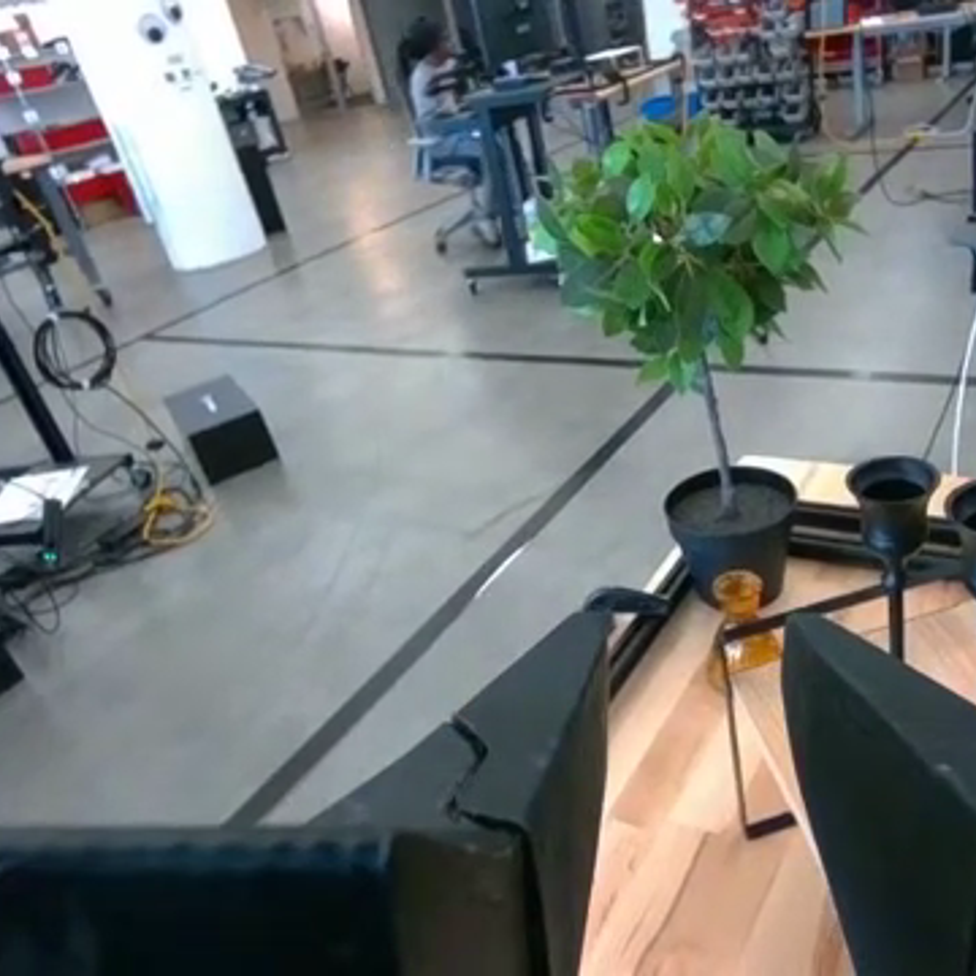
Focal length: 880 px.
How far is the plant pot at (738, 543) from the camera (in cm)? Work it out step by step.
Real size: about 10.0 cm
Opposite edges: (673, 535), (787, 535)
Apparent size = 787 - 673 = 114 px
Depth = focal length * real size / apparent size = 880 * 10.0 / 114 = 77.2 cm
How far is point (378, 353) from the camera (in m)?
4.18
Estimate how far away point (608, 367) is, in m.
3.60
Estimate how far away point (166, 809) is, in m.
1.90
